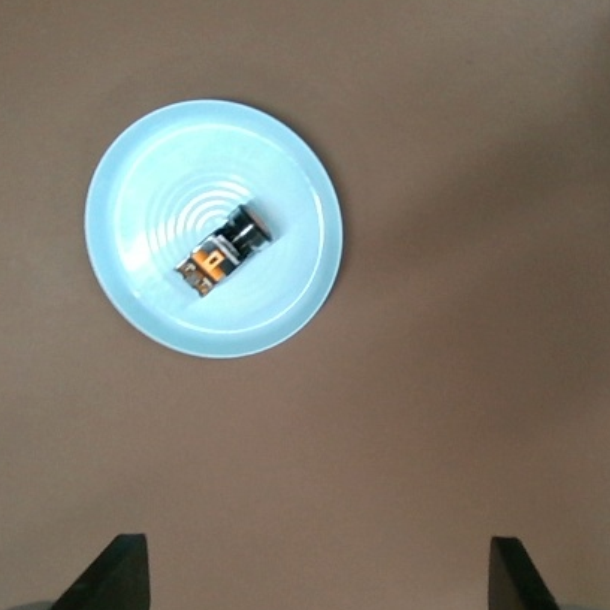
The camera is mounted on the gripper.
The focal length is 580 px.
How far is the light blue plate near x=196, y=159 from my fingertips?

13.3 inches

